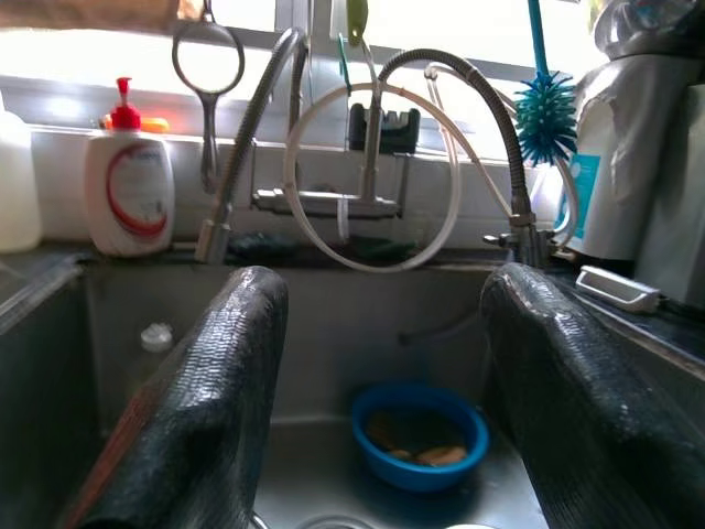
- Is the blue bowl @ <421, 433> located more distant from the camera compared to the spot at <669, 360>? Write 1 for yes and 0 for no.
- 1
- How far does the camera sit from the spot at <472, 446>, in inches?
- About 20.0 inches.
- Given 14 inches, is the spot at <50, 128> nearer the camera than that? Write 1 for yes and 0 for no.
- 0
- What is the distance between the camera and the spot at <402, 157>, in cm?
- About 56.1 centimeters.
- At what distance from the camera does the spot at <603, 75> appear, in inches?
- About 19.8 inches.
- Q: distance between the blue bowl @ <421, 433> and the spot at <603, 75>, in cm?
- About 47.8 centimeters.
